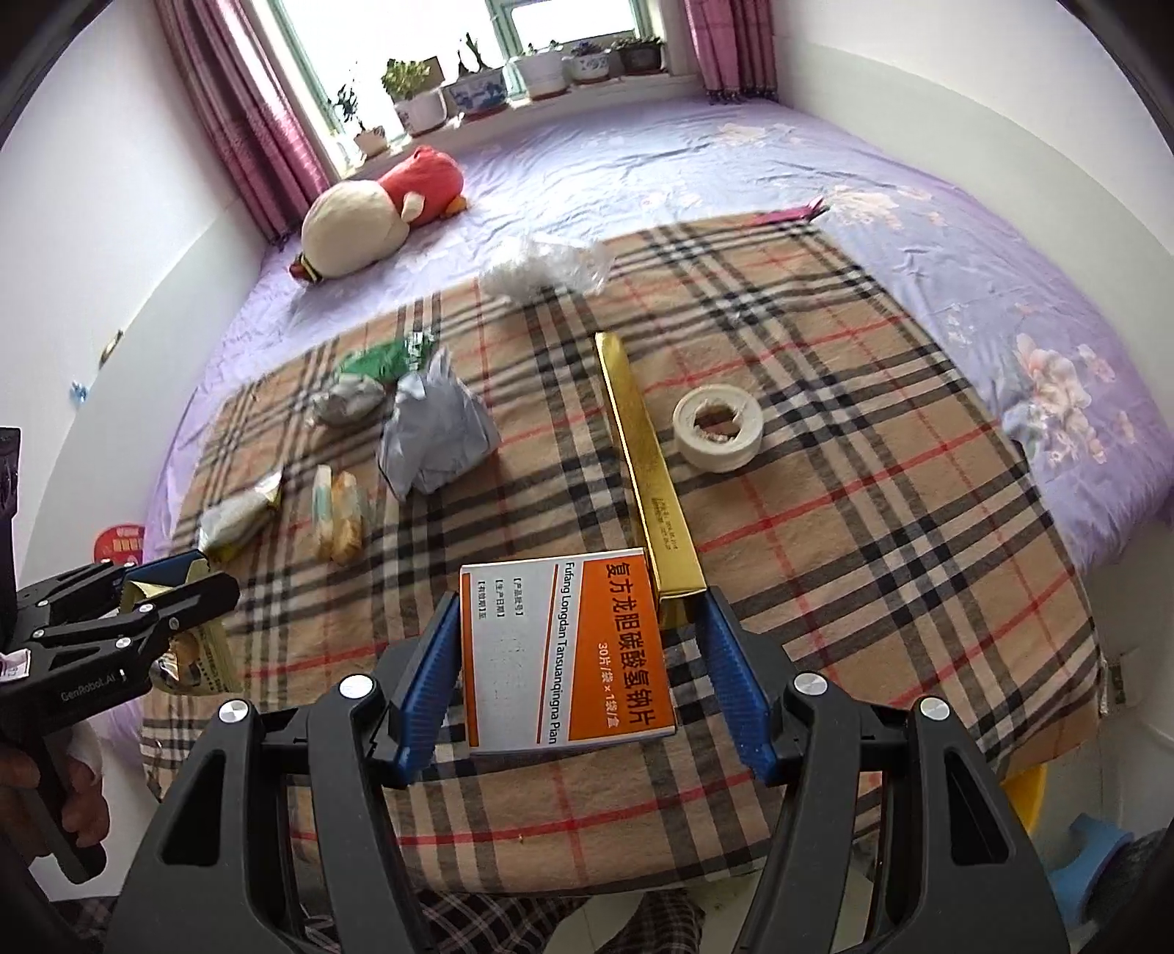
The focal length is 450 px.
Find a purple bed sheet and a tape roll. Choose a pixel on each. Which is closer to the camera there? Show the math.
Purple bed sheet: pixel (743, 170), depth: about 90.9 cm
Tape roll: pixel (715, 419), depth: about 19.7 cm
Depths: 19.7 < 90.9
Closer: tape roll
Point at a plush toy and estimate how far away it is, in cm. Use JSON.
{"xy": [430, 173], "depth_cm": 95.0}
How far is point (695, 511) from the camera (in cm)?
17.7
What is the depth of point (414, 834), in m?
0.127
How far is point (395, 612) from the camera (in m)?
0.182
